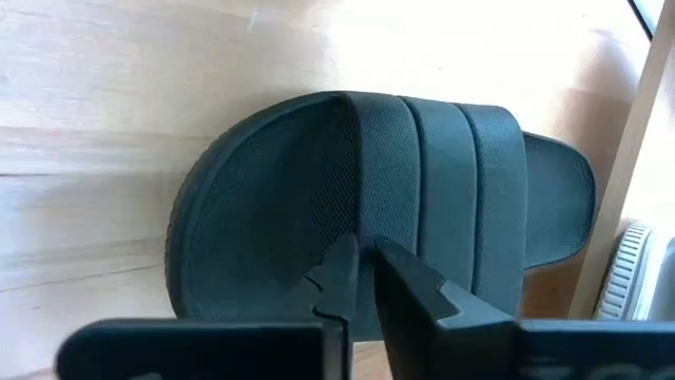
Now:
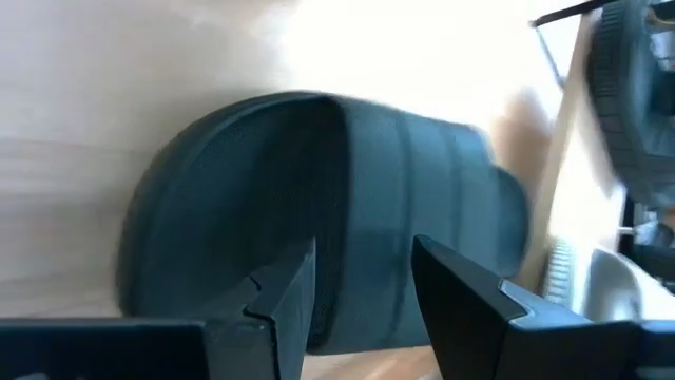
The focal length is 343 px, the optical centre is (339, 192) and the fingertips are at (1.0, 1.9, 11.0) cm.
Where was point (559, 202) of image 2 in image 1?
[636, 182]
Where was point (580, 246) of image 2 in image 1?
[660, 229]
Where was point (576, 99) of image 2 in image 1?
[666, 62]
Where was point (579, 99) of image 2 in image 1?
[671, 61]
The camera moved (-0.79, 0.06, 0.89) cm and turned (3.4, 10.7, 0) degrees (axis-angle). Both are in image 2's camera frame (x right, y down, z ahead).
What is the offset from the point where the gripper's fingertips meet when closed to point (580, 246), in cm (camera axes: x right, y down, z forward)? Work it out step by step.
Match in image 1: (660, 229)
Lens distortion: small
Without the rotation = (660, 229) rotated by (-3.4, -10.7, 0) degrees = (558, 243)
Disparity in x = 558 - 580 = -22 px
Pixels from centre = 558 - 339 = 219 px
Depth = (focal length × move right - pixels from centre × move ahead) / disparity = (343 × (-0.79) - 219 × 0.89) / (-22) = (-270.97 - 194.91) / (-22) = -465.88 / (-22) = 21.2 cm
Right of the camera ≈ 15.1 cm
Down from the camera ≈ 3.4 cm
Offset = (right, down, depth) - fingertips = (15.1, 3.4, 21.2) - (1.0, 1.9, 11.0) = (14.1, 1.5, 10.2) cm
Would closing now pinch that exact spot? no
